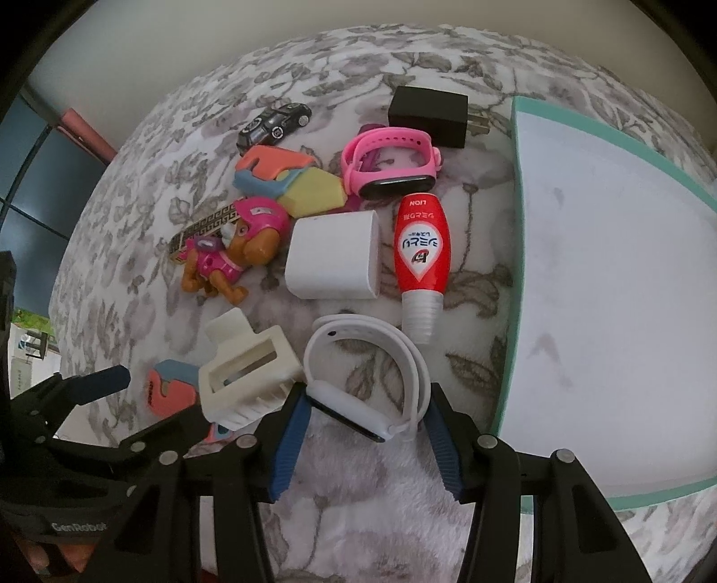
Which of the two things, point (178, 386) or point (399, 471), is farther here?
point (178, 386)

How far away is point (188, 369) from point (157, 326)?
0.240 ft

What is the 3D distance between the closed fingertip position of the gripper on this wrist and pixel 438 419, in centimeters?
4.3

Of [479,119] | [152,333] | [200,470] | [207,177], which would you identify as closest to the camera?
[200,470]

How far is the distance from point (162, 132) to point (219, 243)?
17.25 inches

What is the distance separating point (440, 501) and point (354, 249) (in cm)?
12.8

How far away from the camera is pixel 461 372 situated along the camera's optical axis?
123 millimetres

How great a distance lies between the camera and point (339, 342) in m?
0.141

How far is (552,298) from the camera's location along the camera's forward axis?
116mm

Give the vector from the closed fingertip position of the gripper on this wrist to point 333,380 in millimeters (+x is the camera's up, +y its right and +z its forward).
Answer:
(4, -16, 7)

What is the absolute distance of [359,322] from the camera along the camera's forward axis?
124mm

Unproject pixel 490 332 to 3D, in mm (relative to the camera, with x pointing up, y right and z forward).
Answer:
(-8, 62, 124)

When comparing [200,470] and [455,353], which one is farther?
[455,353]

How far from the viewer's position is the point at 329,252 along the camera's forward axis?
0.125 m

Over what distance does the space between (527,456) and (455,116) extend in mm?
182

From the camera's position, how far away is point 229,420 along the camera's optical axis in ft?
0.368

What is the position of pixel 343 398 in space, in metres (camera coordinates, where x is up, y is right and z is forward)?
(-0.032, -0.008, 0.105)

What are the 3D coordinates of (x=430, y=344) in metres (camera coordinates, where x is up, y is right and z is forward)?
(-0.013, 0.032, 0.130)

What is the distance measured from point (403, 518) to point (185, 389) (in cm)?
14.1

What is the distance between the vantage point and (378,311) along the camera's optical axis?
0.461 feet

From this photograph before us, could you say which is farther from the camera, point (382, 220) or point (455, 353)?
point (382, 220)

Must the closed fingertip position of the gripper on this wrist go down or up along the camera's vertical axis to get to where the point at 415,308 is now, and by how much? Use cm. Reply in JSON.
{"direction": "up", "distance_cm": 4.0}

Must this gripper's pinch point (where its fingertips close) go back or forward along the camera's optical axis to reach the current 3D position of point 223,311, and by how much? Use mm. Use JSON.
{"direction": "forward", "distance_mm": 35}

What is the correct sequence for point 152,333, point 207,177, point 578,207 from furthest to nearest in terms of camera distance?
point 207,177 > point 152,333 > point 578,207

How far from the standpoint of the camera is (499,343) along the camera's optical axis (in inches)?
4.79

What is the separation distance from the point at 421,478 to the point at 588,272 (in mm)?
140

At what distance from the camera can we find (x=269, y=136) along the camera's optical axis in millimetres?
184
